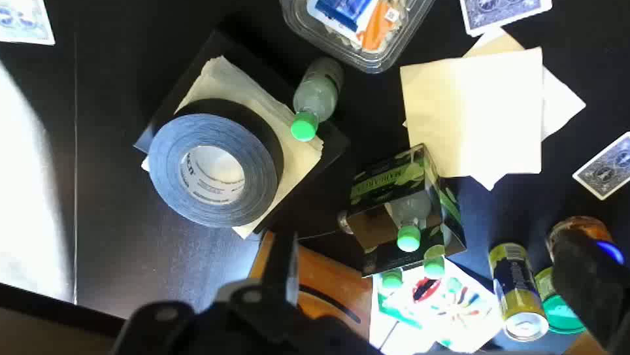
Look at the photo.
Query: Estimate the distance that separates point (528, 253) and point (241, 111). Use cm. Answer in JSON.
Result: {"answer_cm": 48.1}
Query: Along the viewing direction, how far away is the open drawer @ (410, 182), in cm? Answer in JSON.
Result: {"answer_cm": null}
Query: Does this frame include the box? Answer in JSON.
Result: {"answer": true}
